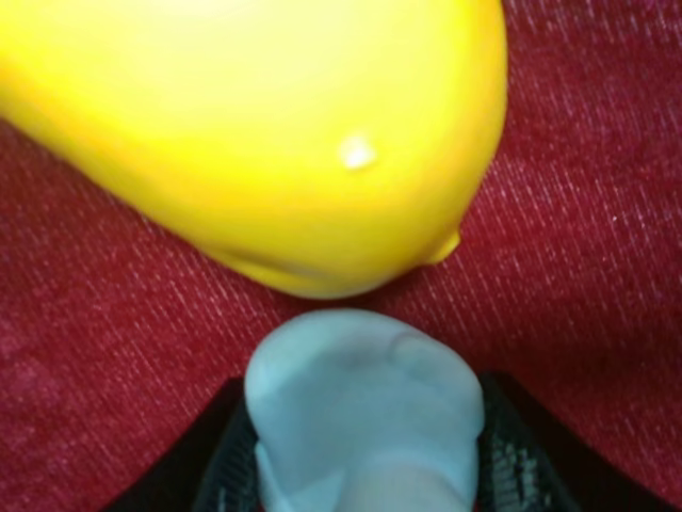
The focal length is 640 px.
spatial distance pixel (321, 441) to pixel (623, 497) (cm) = 4.5
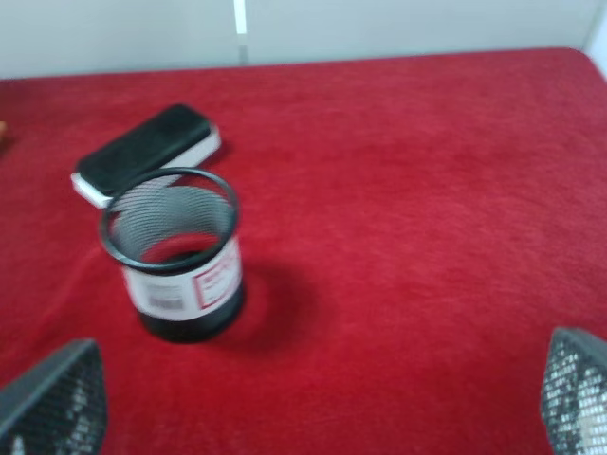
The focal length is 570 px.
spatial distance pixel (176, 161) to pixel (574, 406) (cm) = 45.0
